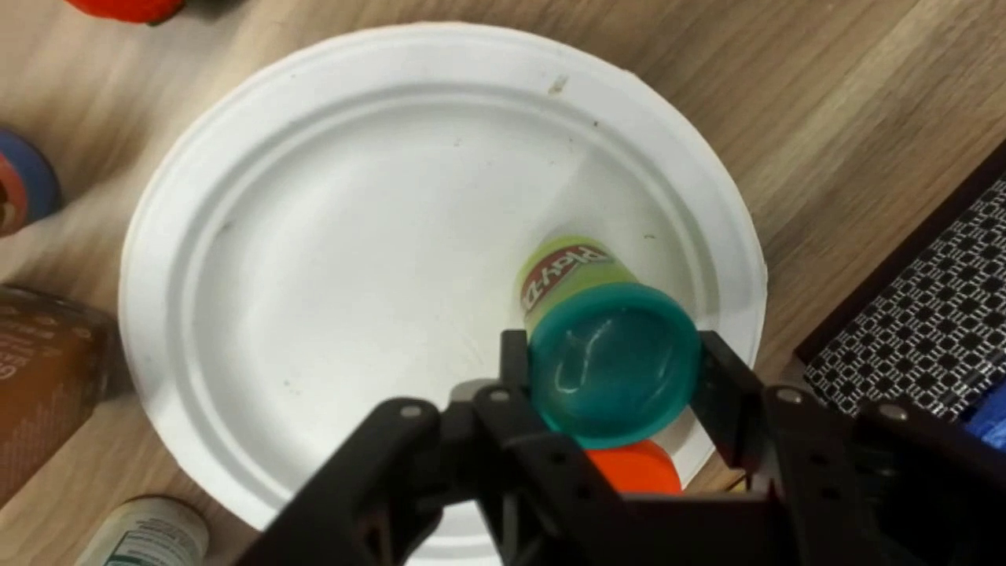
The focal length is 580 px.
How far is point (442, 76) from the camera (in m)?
0.172
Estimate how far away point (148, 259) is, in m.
0.178
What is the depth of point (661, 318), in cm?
15.3
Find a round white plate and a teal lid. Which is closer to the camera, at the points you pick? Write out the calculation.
Round white plate: pixel (357, 195), depth ≈ 19.1 cm
Teal lid: pixel (616, 350), depth ≈ 15.9 cm
Compare the depths: 15.9 < 19.1
Closer: teal lid
